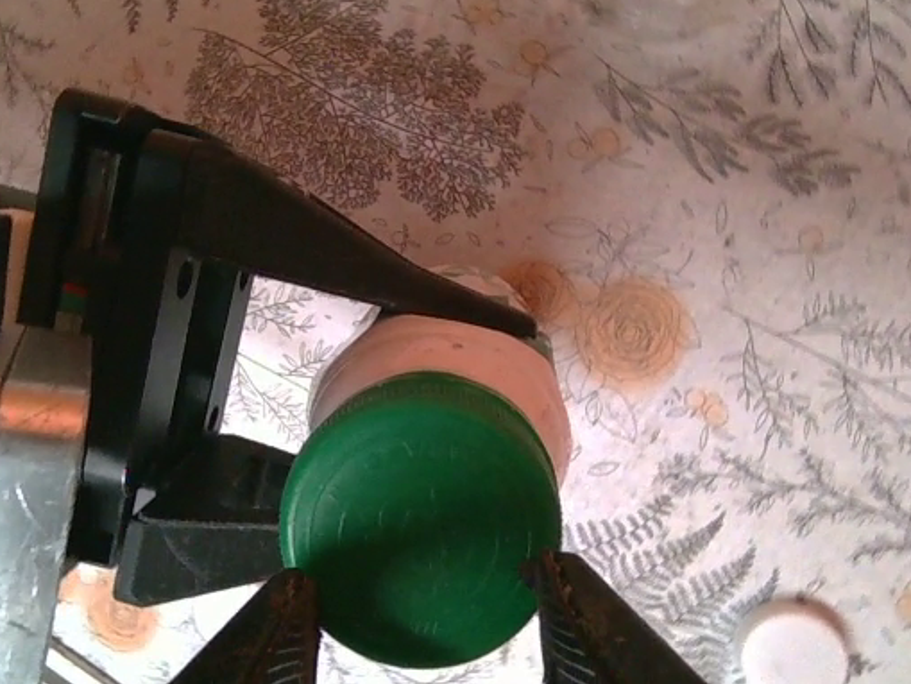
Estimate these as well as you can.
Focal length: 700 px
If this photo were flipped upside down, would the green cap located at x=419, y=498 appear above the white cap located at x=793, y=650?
no
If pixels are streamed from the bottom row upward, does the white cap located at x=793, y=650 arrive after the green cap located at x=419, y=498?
no
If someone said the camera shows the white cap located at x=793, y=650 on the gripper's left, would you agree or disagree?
disagree
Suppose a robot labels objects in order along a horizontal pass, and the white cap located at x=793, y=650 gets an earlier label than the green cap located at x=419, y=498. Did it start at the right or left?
right
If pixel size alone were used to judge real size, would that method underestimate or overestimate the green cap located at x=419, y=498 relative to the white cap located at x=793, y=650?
overestimate
